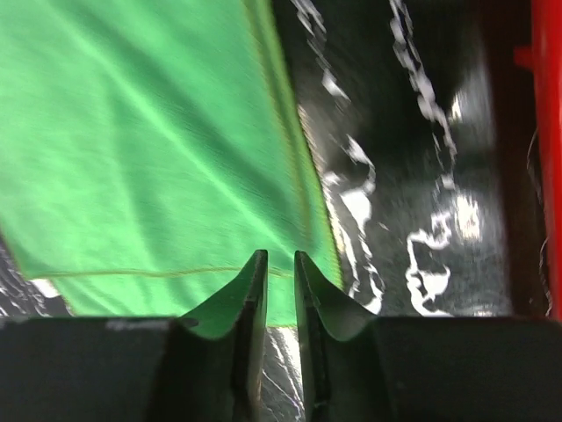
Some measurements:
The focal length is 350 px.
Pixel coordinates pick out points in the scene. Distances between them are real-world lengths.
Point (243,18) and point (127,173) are 12.2 centimetres apart.
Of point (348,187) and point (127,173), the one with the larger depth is point (127,173).
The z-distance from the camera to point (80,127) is 21.9 centimetres.
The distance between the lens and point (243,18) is 15.8 centimetres.
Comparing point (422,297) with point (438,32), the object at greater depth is point (422,297).
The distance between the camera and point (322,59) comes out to 15.8 centimetres.
